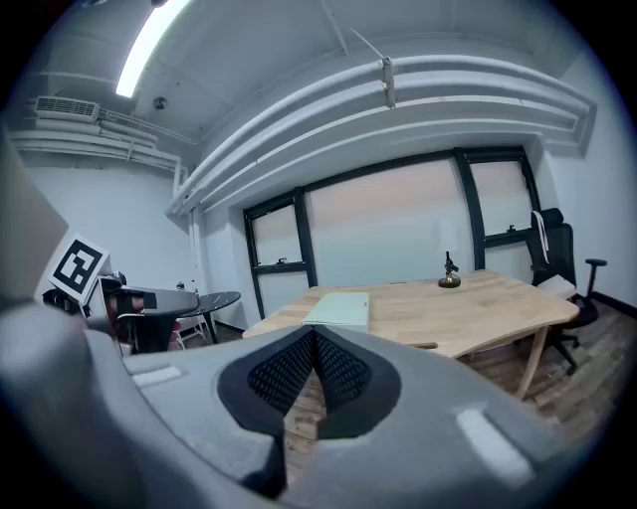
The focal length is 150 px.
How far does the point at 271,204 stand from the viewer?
1731 mm

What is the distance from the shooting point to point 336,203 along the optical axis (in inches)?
57.77

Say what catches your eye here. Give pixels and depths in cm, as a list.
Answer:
- folder (338, 308): 60.5 cm

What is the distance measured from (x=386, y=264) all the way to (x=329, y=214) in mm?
745

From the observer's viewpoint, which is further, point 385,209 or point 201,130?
point 201,130

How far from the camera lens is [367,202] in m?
1.338

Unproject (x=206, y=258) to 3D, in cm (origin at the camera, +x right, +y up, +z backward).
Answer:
(-168.9, -9.1, -200.2)

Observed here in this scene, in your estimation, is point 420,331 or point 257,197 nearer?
point 420,331

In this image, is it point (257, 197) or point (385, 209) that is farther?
point (257, 197)

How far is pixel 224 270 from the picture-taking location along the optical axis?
73.10 inches

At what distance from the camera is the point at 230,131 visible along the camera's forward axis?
1454 millimetres

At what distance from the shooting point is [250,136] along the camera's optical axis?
2.884 feet

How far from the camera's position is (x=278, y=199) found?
168.3 centimetres

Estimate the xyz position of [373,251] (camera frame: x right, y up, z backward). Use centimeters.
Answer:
(52.6, 1.9, -135.5)

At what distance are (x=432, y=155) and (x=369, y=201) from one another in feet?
2.397

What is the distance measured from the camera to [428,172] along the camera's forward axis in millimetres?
1072

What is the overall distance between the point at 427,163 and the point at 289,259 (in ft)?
5.741

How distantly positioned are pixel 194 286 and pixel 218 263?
0.551 metres
